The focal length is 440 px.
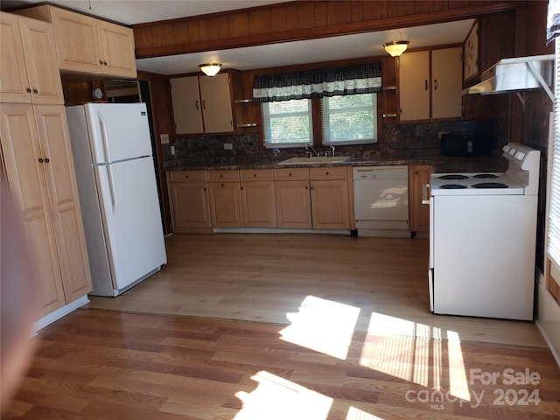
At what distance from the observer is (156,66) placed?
5.08 metres

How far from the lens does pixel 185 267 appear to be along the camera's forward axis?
14.1 ft

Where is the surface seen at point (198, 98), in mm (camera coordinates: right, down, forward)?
(-1066, -1454, 5695)

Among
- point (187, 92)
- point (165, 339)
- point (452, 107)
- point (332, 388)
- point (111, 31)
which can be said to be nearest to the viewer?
point (332, 388)

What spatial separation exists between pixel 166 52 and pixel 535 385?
11.9 ft

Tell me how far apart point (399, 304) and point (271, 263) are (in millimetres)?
1464

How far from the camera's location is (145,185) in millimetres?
3936

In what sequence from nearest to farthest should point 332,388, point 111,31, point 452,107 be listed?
point 332,388 < point 111,31 < point 452,107

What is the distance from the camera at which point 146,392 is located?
7.54ft

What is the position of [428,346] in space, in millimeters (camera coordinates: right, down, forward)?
(864, 797, 2545)

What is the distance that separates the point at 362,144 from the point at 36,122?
3614 mm

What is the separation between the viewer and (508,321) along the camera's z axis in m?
2.77

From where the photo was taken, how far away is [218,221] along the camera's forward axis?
5520 mm

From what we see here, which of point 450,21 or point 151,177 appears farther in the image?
point 151,177

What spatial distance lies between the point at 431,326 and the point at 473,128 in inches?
119

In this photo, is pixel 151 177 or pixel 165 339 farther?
pixel 151 177

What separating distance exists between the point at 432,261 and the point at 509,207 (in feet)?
1.86

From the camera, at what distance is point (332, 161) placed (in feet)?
16.7

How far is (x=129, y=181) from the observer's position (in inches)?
147

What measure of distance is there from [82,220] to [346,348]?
91.3 inches

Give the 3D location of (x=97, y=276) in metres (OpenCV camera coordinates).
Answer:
(-1.53, 0.56, 3.66)

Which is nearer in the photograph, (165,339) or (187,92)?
(165,339)

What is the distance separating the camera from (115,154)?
11.6ft
